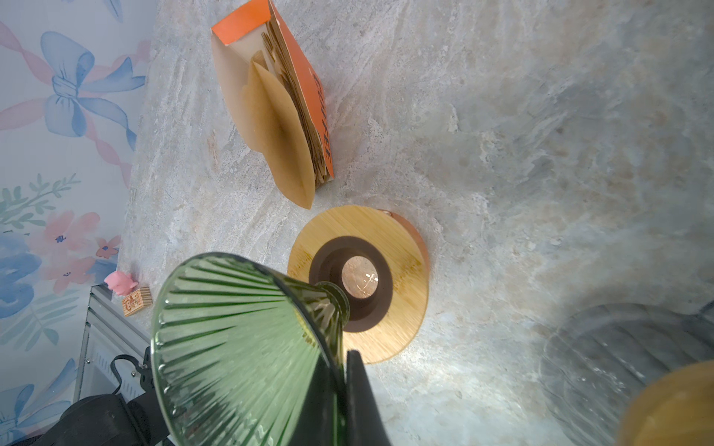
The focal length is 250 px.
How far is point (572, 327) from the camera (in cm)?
18.0
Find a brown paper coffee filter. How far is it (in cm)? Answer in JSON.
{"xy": [281, 140], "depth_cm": 22.6}
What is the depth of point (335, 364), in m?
0.076
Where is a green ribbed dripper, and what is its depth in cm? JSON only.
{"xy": [241, 355], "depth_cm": 13.1}
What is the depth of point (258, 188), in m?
0.331
